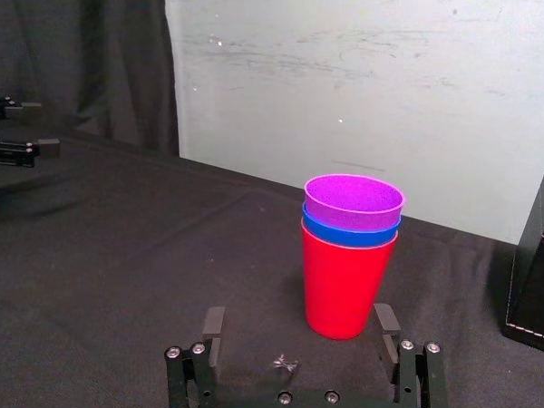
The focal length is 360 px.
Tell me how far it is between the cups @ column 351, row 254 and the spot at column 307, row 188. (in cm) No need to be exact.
5 cm
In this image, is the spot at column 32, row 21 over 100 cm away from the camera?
No
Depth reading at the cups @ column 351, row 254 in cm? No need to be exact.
21 cm
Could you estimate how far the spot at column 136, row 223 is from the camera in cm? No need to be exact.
40 cm
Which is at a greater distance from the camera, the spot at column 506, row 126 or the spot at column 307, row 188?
The spot at column 506, row 126
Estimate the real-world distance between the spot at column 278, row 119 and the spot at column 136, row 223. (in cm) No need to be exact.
50 cm
